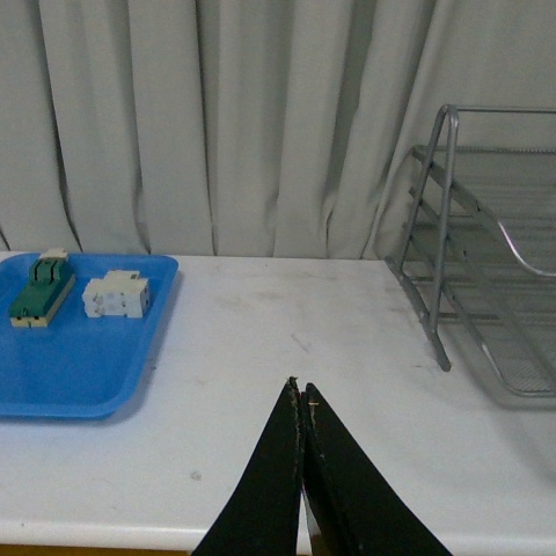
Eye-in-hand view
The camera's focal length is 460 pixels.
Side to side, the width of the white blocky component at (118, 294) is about 8 centimetres.
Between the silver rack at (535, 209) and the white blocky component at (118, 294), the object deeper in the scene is the silver rack.
